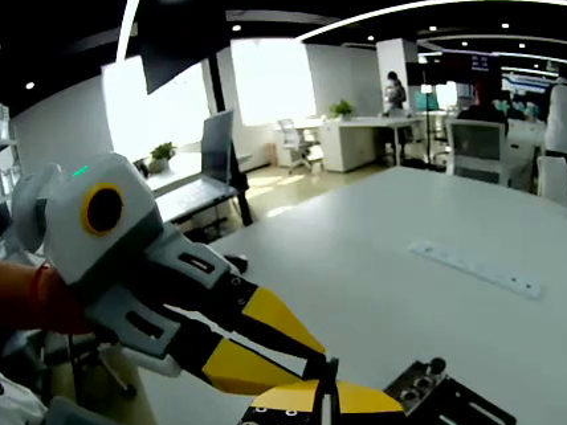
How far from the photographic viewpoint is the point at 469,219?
0.640 metres

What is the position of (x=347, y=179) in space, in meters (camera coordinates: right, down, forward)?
(0.888, -0.473, 3.861)

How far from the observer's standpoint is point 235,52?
172.84 inches

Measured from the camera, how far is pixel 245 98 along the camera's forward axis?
15.442 feet

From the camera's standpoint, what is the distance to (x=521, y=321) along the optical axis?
300 millimetres

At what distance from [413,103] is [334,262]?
4616mm

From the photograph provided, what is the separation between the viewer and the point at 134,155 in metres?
3.765

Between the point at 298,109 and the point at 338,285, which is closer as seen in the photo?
the point at 338,285

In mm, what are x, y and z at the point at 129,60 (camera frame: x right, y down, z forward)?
(-2365, -2343, 3327)

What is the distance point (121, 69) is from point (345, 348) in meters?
4.571

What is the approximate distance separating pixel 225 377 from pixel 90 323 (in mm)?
92

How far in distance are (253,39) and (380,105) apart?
336.9 centimetres

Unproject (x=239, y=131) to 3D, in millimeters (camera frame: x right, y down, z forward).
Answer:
(-801, -1435, 4818)

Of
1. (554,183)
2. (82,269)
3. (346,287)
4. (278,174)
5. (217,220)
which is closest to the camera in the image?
(82,269)

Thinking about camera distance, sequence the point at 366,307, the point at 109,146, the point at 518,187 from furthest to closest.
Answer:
the point at 109,146
the point at 518,187
the point at 366,307

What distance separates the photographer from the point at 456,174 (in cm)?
191.0

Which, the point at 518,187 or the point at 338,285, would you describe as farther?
the point at 518,187

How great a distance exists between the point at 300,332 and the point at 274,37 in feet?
18.689

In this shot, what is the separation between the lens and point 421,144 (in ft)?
13.635

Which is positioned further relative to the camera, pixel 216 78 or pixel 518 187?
pixel 518 187

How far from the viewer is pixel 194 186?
1048 mm

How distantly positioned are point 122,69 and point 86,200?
178.28 inches

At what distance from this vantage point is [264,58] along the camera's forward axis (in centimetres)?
469.3
